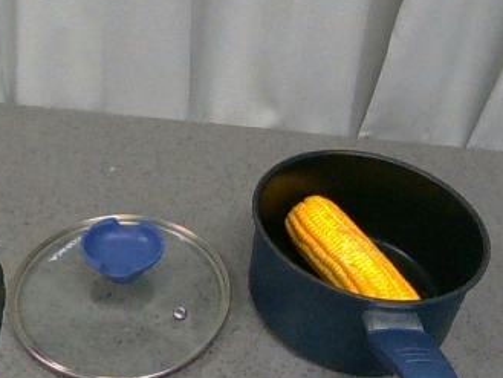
- Please report the distance between the fingertips and the corn. In inches, please. Round it. Use a full sentence.
- From the end effector fingertips to the corn it is 14 inches.
